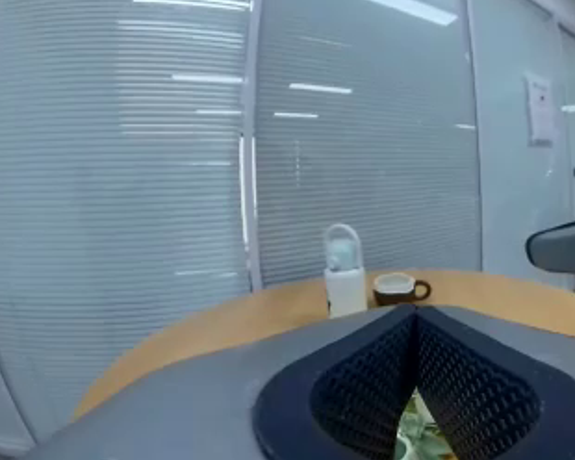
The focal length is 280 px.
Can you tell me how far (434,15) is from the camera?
0.94m

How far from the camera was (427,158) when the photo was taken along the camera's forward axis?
3.472 feet

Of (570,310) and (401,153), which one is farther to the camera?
(401,153)

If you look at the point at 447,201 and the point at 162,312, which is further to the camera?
the point at 447,201

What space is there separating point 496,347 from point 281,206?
94.4 cm

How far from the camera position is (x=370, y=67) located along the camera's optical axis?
952mm

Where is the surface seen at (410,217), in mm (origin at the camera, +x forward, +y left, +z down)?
(1088, -499, -38)

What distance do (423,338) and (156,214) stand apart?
3.146 ft

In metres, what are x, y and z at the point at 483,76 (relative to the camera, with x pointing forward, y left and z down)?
(1.040, -0.957, -0.783)

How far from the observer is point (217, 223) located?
38.19 inches

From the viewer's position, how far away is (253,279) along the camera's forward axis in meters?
1.01

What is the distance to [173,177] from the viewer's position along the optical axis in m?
0.92

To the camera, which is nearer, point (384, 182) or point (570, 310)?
point (570, 310)

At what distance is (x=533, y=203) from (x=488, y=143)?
22.10 inches

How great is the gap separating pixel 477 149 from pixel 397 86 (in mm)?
540

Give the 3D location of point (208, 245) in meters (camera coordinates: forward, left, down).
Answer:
(0.976, 0.255, 0.053)

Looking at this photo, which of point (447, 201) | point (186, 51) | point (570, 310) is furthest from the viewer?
point (447, 201)

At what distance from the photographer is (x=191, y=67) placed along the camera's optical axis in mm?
870

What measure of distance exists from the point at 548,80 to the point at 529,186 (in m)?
0.83

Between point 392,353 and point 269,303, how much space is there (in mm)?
717

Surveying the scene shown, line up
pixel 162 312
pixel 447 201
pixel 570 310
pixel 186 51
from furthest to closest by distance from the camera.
pixel 447 201
pixel 162 312
pixel 186 51
pixel 570 310

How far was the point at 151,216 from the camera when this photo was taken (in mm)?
931

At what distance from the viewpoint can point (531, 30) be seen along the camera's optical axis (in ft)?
3.42
